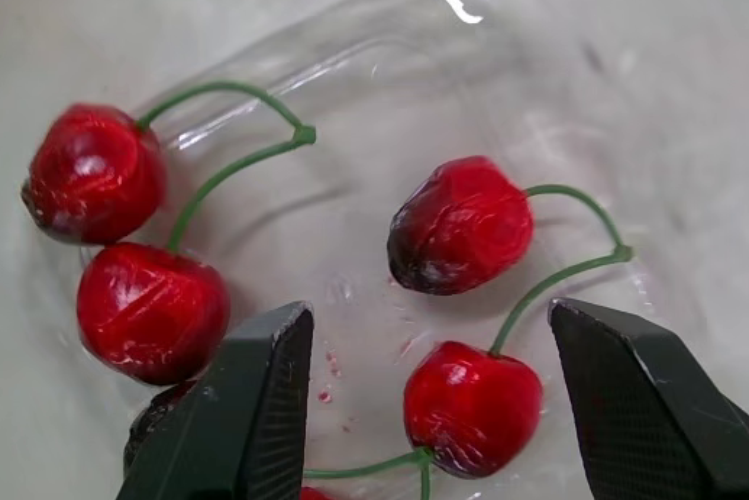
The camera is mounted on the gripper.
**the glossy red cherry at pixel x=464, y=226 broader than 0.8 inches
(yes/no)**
Yes.

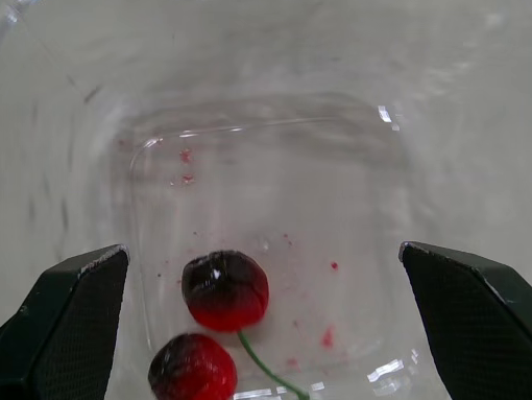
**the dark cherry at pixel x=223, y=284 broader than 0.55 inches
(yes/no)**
Yes.

